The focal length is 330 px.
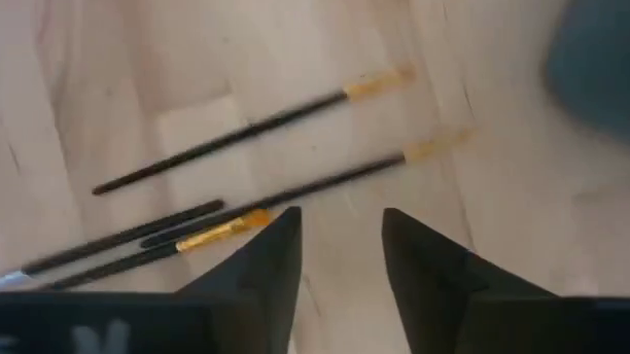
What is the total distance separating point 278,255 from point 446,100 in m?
0.12

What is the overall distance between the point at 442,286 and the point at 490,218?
0.10 meters

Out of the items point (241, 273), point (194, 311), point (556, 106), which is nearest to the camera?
point (194, 311)

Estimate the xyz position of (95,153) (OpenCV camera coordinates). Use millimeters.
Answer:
(-111, -12, 168)

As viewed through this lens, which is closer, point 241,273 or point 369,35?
point 241,273

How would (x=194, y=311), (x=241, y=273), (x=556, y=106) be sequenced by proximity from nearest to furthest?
(x=194, y=311) < (x=241, y=273) < (x=556, y=106)

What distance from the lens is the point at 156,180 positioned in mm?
165

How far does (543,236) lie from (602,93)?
0.235ft

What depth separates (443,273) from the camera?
66 millimetres

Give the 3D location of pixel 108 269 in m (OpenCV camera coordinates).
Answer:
(-0.103, 0.046, 0.164)

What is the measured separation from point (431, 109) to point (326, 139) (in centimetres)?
5.2

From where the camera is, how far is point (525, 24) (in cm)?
15.6

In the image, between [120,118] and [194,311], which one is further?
[120,118]

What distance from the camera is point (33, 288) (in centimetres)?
16.8

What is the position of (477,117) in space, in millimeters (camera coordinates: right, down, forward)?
(76, -28, 156)

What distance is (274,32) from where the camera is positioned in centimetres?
16.4

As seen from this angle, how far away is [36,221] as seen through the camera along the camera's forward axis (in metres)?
0.17

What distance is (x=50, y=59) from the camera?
0.561 feet

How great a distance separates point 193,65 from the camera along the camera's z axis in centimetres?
16.6

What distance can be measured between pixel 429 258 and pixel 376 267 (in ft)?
0.29

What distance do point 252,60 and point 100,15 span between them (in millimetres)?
83

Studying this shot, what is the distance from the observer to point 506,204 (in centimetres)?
15.4

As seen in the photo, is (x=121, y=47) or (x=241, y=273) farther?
(x=121, y=47)
